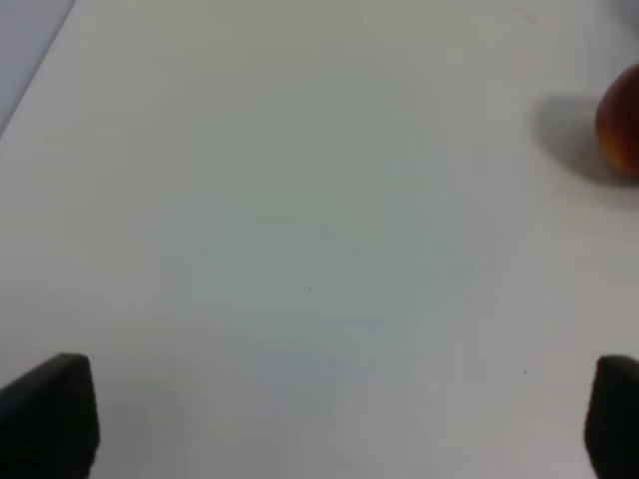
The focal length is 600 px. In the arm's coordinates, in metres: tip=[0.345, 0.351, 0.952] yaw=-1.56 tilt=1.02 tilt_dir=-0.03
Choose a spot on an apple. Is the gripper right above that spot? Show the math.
Apple: pixel (621, 120)
Going straight down, the gripper lands: below the picture
Gap right in the picture ≈ 0.197 m
Gap up in the picture ≈ 0.243 m
Picture right, in the arm's axes = (cos(yaw), sin(yaw)) = (cos(-1.56), sin(-1.56)) = (0.011, -1.000)
Picture up, in the arm's axes = (-sin(yaw), cos(yaw)) = (1.000, 0.011)
Move = gap right * picture right + gap up * picture up = 0.197 * (0.011, -1.000) + 0.243 * (1.000, 0.011) = (0.245, -0.194) m
Goal = tip + move = (0.345, 0.351) + (0.245, -0.194) = (0.590, 0.157) m
Distance to move = sqrt(0.245^2 + (-0.194)^2) = 0.313 m
Lined up (within 0.02 m)? 0.313 >= 0.02, so no
